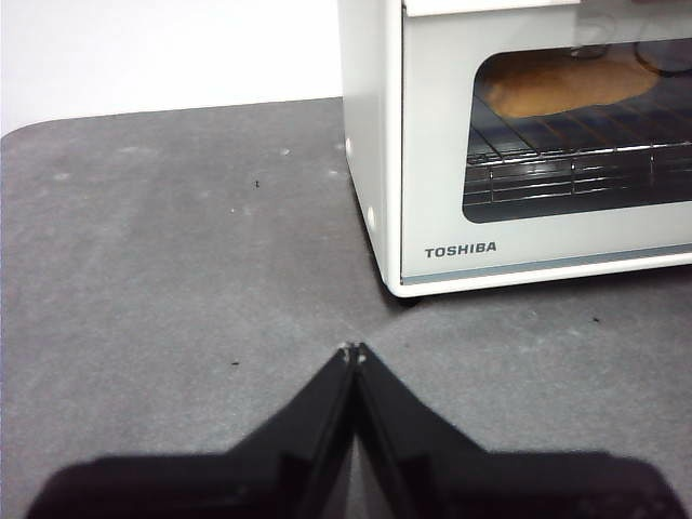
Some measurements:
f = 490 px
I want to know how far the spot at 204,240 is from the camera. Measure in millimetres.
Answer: 389
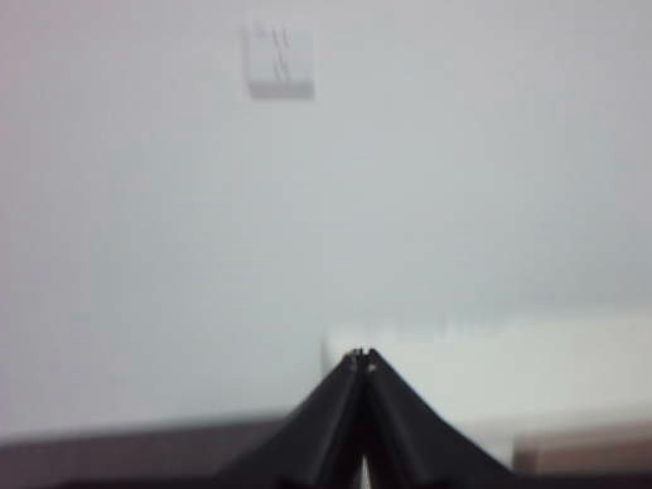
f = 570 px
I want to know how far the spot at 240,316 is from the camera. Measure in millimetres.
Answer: 779
